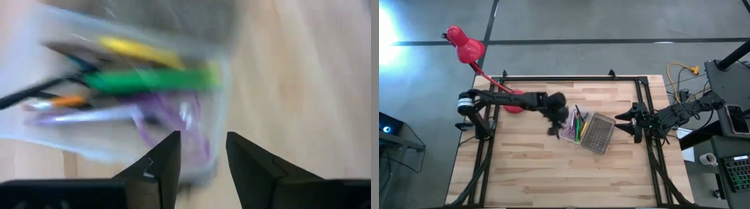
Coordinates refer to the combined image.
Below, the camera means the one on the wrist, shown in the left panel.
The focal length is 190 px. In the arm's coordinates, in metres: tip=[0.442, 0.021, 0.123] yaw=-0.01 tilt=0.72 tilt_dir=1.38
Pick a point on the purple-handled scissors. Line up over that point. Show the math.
Purple-handled scissors: at (168, 116)
Spot straight below the gripper: (181, 157)
Offset right in the picture: about -0.015 m
Offset up in the picture: about 0.046 m
Picture right, in the arm's axes = (cos(yaw), sin(yaw)) = (cos(-0.01), sin(-0.01)) = (1.000, -0.010)
Picture up, in the arm's axes = (-sin(yaw), cos(yaw)) = (0.010, 1.000)
Move = offset right * picture right + offset up * picture up = -0.015 * (1.000, -0.010) + 0.046 * (0.010, 1.000) = (-0.015, 0.046) m
Target = tip + move = (0.442, 0.021) + (-0.015, 0.046) = (0.427, 0.067) m
Distance to move = sqrt((-0.015)^2 + 0.046^2) = 0.048 m
Lined up already (within 0.02 m)? 0.048 >= 0.02, so no
